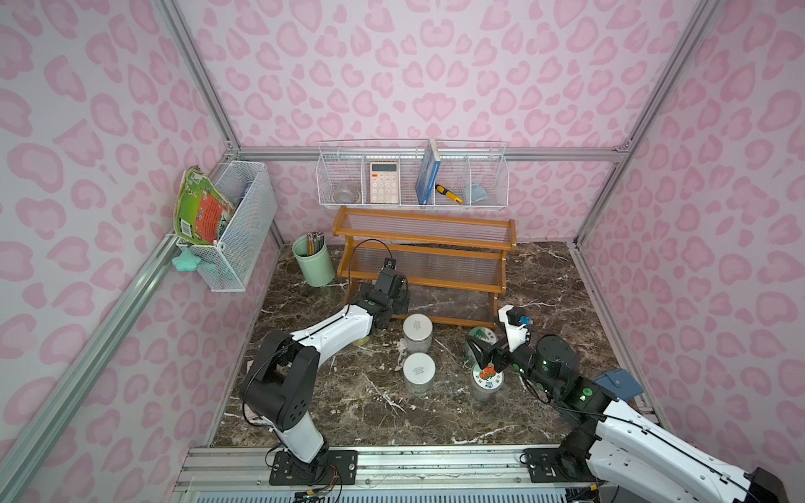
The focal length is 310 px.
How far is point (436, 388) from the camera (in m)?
0.870
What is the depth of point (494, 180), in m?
1.026
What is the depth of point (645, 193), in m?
0.934
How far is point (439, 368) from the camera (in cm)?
91.2
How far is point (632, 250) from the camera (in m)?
0.997
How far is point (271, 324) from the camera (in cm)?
100.9
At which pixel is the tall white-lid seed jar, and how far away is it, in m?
(418, 327), 0.881 m
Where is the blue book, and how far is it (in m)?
(429, 172), 0.888 m
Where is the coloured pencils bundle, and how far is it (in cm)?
(315, 239), 100.9 cm
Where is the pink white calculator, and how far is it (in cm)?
(384, 177), 95.6 cm
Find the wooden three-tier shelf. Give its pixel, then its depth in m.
(450, 271), 1.145 m
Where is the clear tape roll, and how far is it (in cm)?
(343, 195), 98.0 cm
